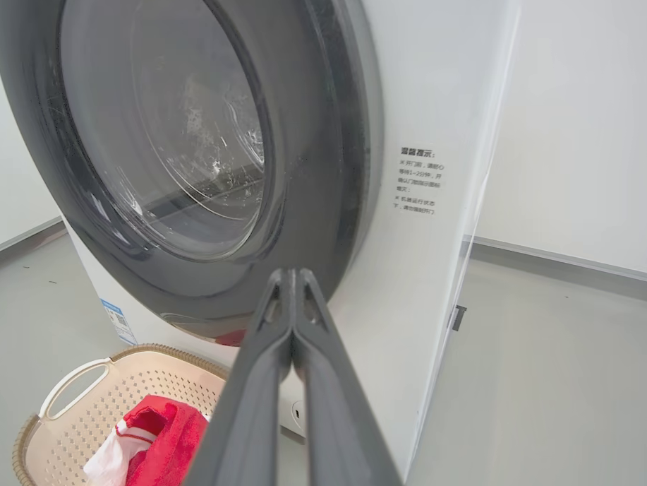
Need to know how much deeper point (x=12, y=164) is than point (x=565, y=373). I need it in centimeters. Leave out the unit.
28.5

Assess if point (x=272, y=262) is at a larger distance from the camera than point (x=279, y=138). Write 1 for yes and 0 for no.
1

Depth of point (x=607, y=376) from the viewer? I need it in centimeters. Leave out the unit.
60.0

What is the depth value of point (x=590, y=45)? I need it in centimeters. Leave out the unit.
63.9

